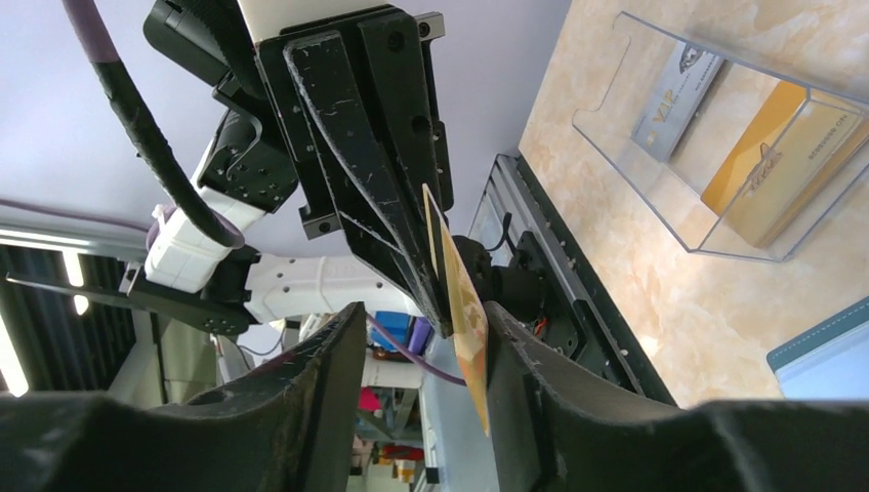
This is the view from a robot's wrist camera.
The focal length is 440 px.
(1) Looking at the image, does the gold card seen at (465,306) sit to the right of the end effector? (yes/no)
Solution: yes
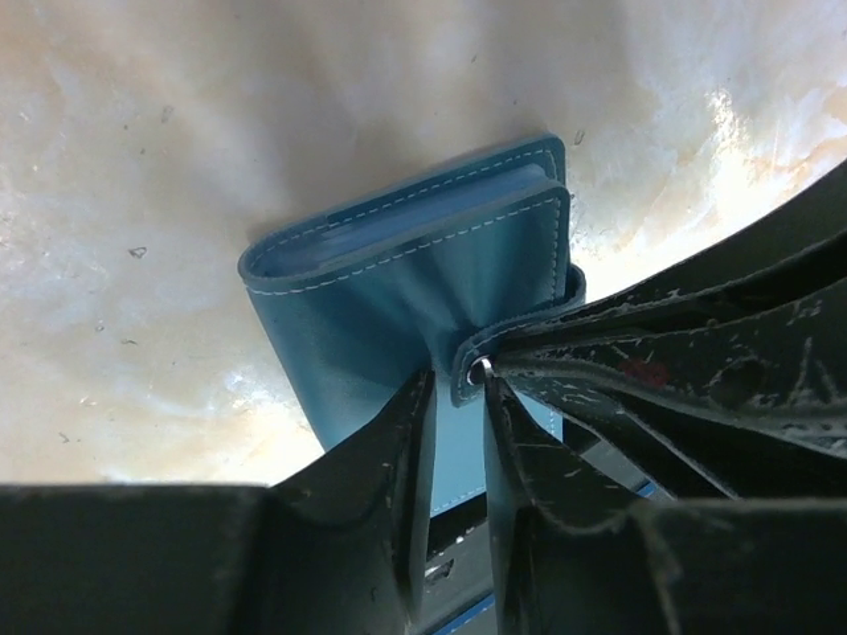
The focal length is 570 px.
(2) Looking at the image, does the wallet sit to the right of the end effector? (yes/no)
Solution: no
